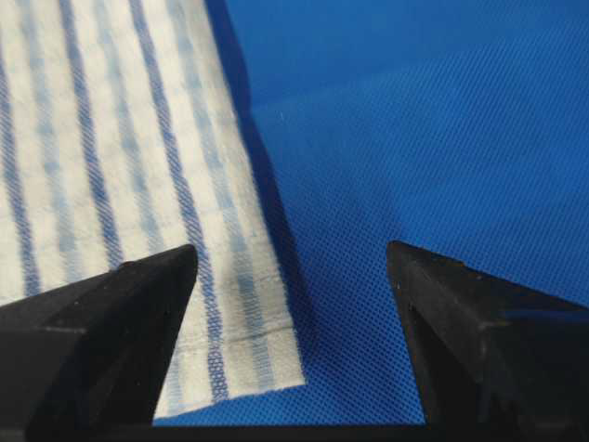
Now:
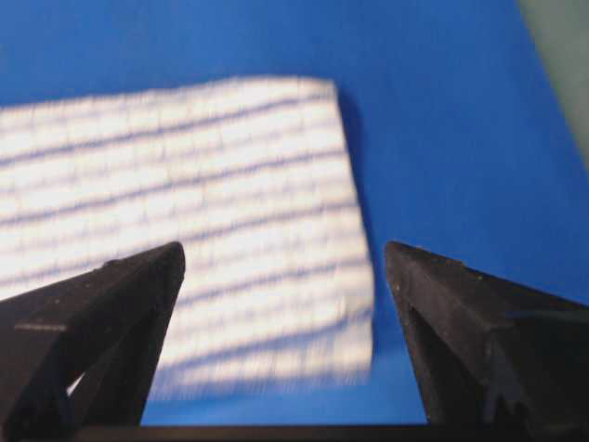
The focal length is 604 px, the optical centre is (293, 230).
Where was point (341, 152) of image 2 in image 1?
out of view
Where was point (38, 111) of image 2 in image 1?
out of view
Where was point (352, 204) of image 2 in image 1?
out of view
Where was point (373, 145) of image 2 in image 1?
out of view
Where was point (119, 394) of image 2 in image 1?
on the gripper
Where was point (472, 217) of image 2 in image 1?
out of view
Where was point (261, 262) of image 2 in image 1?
out of view
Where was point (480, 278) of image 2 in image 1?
on the gripper
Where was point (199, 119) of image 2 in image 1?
out of view
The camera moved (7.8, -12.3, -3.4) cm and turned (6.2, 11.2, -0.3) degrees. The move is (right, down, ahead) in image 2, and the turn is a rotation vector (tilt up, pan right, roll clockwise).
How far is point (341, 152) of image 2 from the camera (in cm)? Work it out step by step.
In image 1: out of view, so can't triangulate
Estimated depth ≈ 28.7 cm
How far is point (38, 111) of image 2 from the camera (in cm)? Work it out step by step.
In image 1: out of view, so can't triangulate
Estimated depth ≈ 27.7 cm
